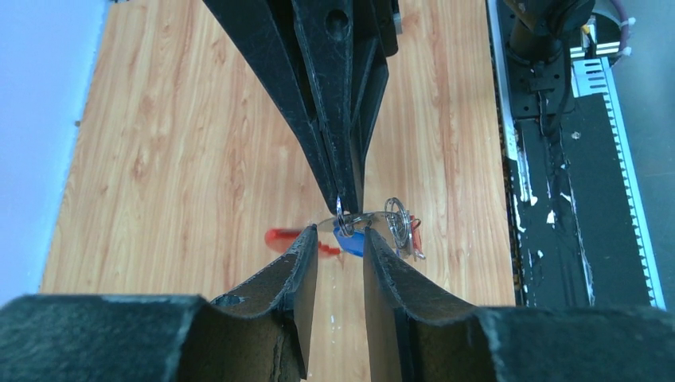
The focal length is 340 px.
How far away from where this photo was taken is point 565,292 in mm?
372

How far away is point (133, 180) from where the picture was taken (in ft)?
1.843

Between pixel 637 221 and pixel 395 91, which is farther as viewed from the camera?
pixel 395 91

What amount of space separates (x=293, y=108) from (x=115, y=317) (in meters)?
0.109

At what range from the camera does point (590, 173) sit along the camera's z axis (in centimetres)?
39.5

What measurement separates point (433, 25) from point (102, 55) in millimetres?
624

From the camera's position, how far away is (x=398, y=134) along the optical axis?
18.45 inches

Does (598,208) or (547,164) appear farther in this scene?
(547,164)

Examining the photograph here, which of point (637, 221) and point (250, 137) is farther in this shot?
point (250, 137)

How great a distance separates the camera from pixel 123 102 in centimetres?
61.4

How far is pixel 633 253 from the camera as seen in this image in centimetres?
36.5

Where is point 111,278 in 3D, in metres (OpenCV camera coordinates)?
(-0.356, 0.130, 0.522)

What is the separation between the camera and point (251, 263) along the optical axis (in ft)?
1.548

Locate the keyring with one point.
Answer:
(341,216)

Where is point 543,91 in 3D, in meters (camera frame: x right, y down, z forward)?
(0.249, -0.128, 0.425)

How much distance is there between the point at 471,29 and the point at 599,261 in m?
0.341

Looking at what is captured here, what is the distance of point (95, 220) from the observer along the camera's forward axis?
559 mm

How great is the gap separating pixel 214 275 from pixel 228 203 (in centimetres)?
10.5
